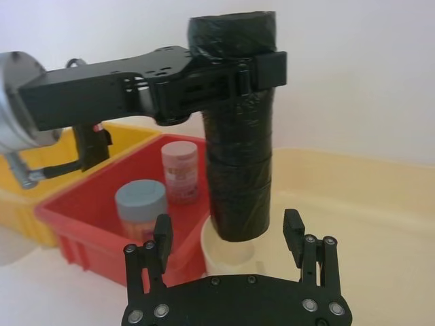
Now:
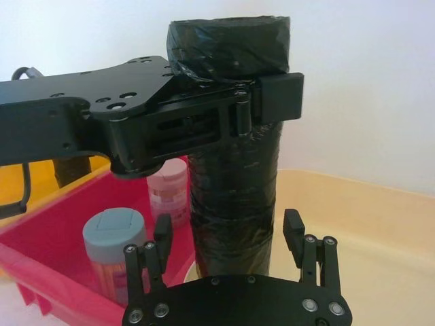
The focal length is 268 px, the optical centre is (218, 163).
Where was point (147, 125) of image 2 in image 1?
[181, 87]
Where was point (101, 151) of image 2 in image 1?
[143, 111]
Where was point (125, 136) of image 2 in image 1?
[167, 94]
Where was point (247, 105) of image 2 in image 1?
[247, 75]
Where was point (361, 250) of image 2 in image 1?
[353, 215]
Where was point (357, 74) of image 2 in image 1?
[344, 59]
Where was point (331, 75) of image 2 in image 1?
[321, 61]
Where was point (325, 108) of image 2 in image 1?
[318, 91]
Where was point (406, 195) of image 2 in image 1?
[390, 163]
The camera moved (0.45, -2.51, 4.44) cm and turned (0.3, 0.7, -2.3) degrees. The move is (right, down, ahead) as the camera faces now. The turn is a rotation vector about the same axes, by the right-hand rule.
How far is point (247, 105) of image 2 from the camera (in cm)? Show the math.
Same point in image 1: (247, 75)
Lens distortion: small
Corrected for the turn = (247, 75) rotated by (-0.3, -0.7, 2.3) degrees = (247, 78)
Disparity in y = 78 - 105 = -27 px
Pixels from centre = 78 - 163 = -85 px
Depth = (focal length * move down - pixels from centre * move ahead) / disparity = (268 * (-2.51) - (-85) * 4.44) / (-27) = (-672.68 - (-377.4)) / (-27) = -295.28 / (-27) = 10.9 cm
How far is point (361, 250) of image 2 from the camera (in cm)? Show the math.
Same point in image 1: (353, 215)
Lens distortion: small
Corrected for the turn = (353, 215) rotated by (-0.3, -0.7, 2.3) degrees = (347, 221)
Disparity in y = 221 - 250 = -29 px
Pixels from centre = 221 - 163 = 58 px
Depth = (focal length * move down - pixels from centre * move ahead) / disparity = (268 * (-2.51) - 58 * 4.44) / (-29) = (-672.68 - 257.52) / (-29) = -930.2 / (-29) = 32.1 cm
